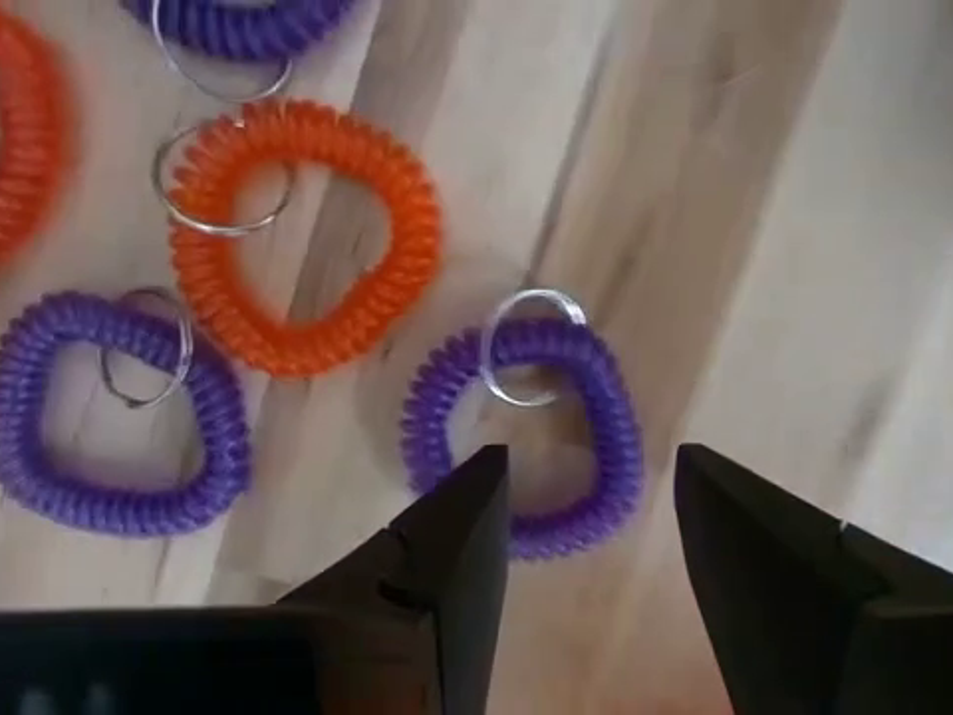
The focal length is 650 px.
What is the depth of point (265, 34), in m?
0.120
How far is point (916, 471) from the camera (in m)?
0.148
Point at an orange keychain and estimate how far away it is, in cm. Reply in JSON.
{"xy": [288, 132], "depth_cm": 12.0}
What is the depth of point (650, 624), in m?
0.149
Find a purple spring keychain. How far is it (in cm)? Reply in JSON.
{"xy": [74, 316], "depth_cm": 12.2}
